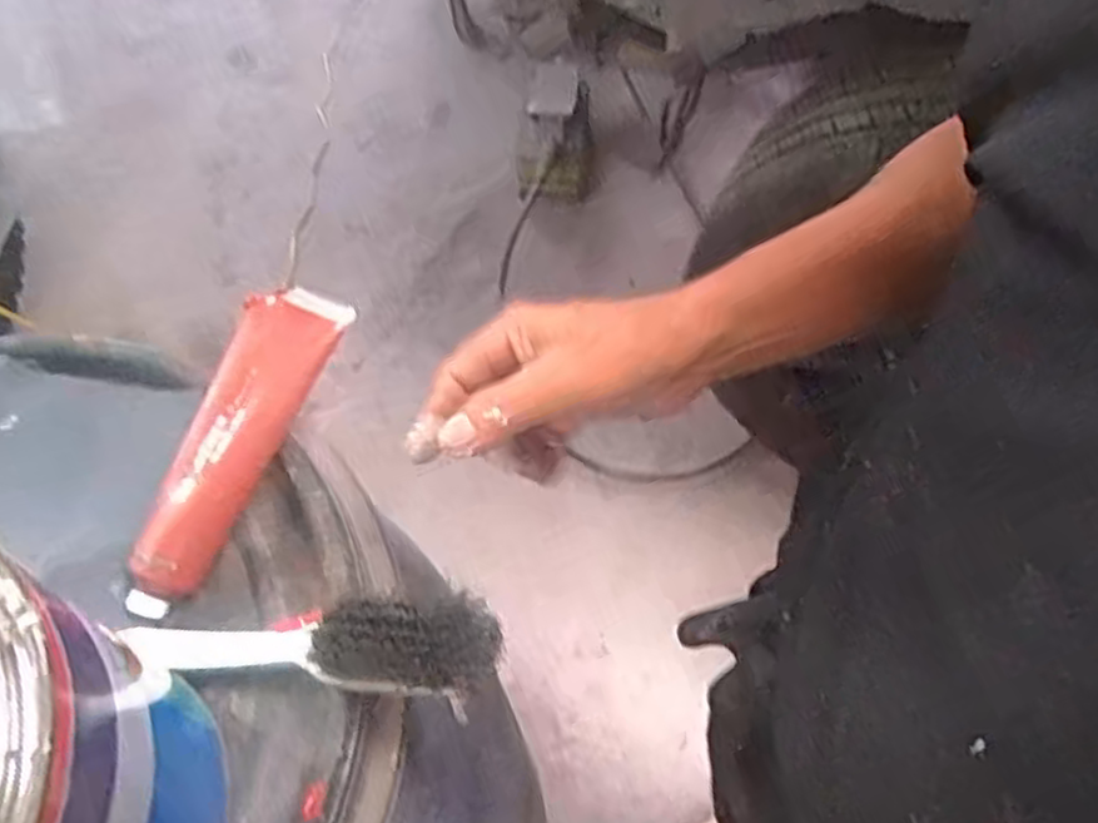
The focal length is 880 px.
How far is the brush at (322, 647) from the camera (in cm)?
39.1
